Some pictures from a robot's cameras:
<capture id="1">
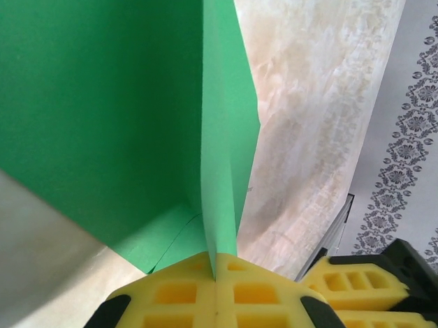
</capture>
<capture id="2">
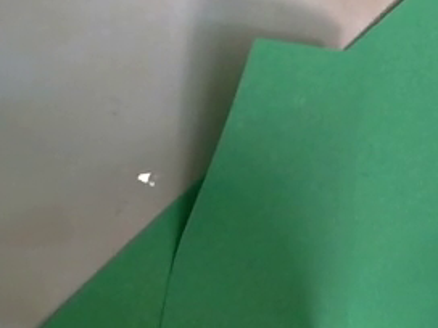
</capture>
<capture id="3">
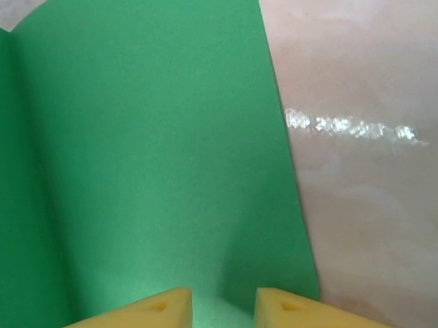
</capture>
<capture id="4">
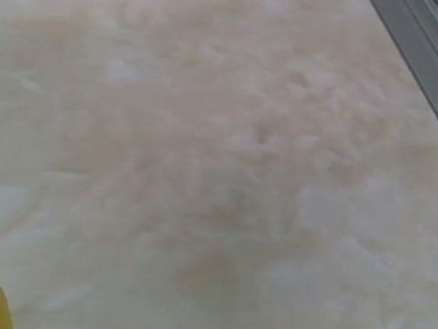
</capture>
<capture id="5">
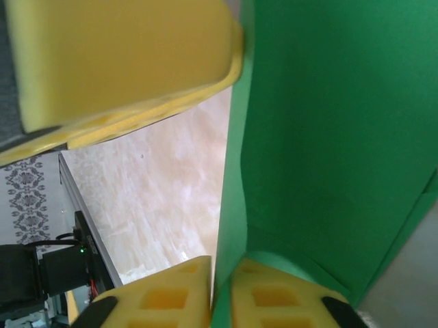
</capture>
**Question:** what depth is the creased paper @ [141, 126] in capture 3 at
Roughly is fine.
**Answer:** 11 centimetres

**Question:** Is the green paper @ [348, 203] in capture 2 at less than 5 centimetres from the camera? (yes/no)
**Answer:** No

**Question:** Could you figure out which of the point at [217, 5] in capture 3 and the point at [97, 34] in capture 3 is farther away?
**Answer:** The point at [97, 34] in capture 3

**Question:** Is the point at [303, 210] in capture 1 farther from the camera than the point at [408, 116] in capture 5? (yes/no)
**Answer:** Yes

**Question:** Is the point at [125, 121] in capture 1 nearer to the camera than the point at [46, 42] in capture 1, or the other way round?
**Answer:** The point at [46, 42] in capture 1

